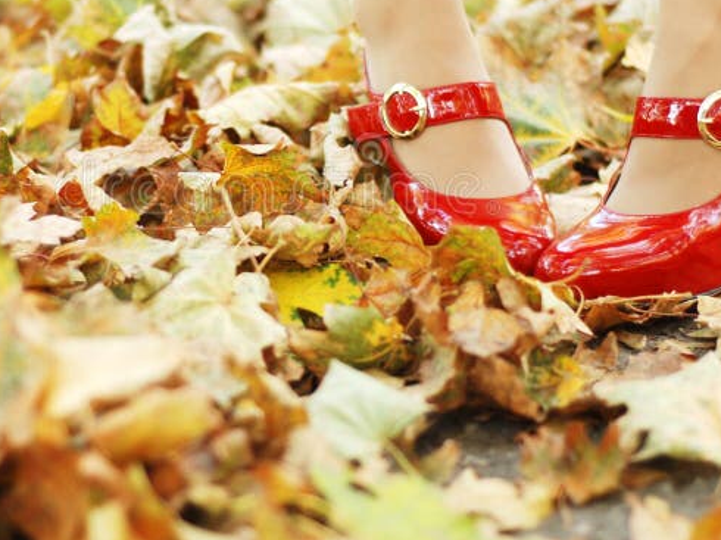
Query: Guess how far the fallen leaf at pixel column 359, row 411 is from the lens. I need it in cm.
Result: 72.3 cm
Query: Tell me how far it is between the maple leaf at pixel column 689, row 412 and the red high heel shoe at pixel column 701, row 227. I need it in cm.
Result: 17.4 cm
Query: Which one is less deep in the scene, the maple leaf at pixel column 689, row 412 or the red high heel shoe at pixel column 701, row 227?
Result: the maple leaf
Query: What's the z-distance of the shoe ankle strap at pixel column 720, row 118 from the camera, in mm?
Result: 871 mm
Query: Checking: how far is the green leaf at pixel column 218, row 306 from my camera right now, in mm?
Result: 778 mm
